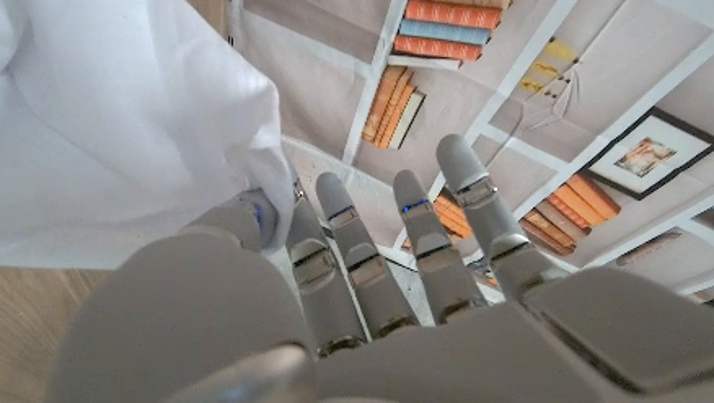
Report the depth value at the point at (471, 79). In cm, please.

Estimated at 48.1 centimeters.

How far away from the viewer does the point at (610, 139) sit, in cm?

Maybe 48.9 centimeters.

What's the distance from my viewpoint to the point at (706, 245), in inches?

Estimated at 22.3 inches.

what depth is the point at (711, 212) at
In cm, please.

The camera is 52.6 centimeters from the point at (711, 212).

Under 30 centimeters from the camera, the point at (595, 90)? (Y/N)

N

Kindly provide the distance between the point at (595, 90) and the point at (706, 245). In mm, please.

Around 308 millimeters.

